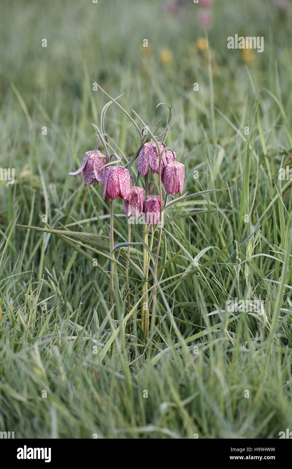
Is the green flower stem at [158, 243] more remote from the camera than point [111, 399]? (yes/no)
yes

Is the snake's head fritillary flower at [92, 167] more remote from the camera than point [262, 201]? (yes/no)
no

So how far away from us is the clump of flowers at [143, 213] in this picture? Use a full sentence.
The distance between the lens and the clump of flowers at [143, 213] is 67.1 cm.

Can you estimate how far point [111, 399] is from the green flower stem at [158, 243]? Use a full sentence.
A string stretched from the green flower stem at [158, 243] to point [111, 399] would measure 18.0 cm.

